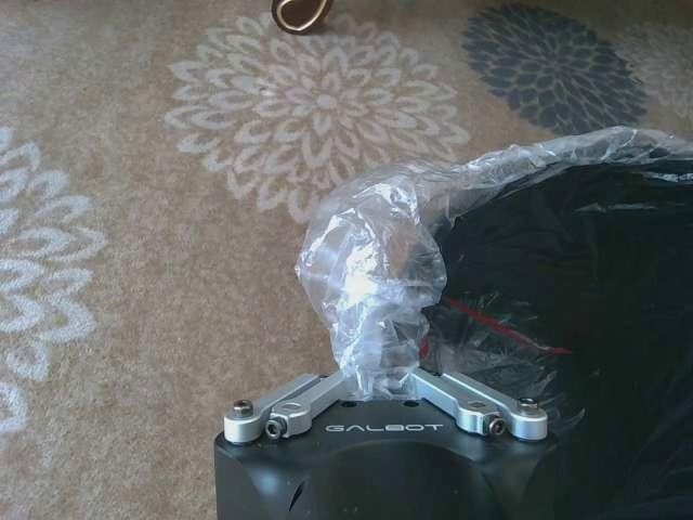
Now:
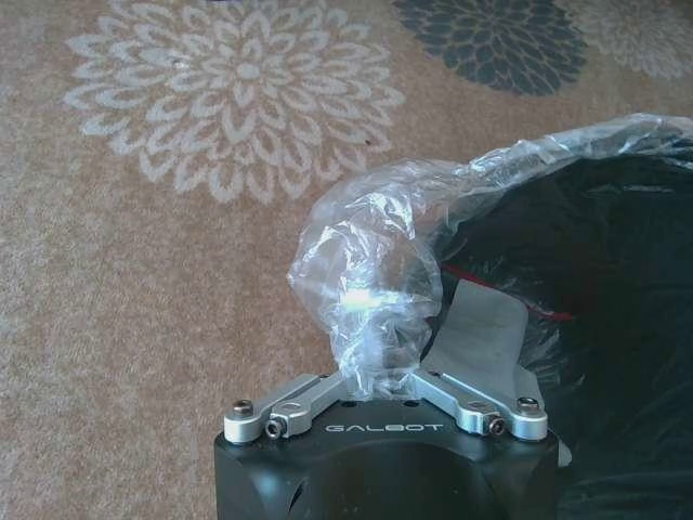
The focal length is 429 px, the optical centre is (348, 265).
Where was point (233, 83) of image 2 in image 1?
[313, 112]
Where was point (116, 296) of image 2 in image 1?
[201, 302]
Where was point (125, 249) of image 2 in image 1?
[211, 259]
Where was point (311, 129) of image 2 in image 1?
[382, 160]
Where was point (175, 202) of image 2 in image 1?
[258, 219]
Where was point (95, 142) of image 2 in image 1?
[190, 159]
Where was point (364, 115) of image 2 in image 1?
[431, 150]
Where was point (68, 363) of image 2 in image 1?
[158, 360]
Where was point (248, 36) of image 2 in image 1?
[328, 69]
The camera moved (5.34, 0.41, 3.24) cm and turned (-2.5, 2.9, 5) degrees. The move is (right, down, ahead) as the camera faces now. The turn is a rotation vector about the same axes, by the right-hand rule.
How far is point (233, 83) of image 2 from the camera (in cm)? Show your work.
In image 1: (313, 112)
Lens distortion: small
Without the rotation = (313, 112) rotated by (2.5, -2.9, -5) degrees = (276, 94)
Disparity in x = 276 - 233 = 43 px
Pixels from centre = 276 - 348 = -72 px
Depth = (focal length * move right - pixels from centre * move ahead) / disparity = (429 * 5.34 - (-72) * 3.24) / 43 = (2290.86 - (-233.28)) / 43 = 2524.14 / 43 = 58.7 cm
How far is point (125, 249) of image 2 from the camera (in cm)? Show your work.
In image 1: (211, 259)
Lens distortion: small
Without the rotation = (211, 259) rotated by (2.5, -2.9, -5) degrees = (186, 253)
Disparity in x = 186 - 125 = 61 px
Pixels from centre = 186 - 348 = -162 px
Depth = (focal length * move right - pixels from centre * move ahead) / disparity = (429 * 5.34 - (-162) * 3.24) / 61 = (2290.86 - (-524.88)) / 61 = 2815.74 / 61 = 46.2 cm
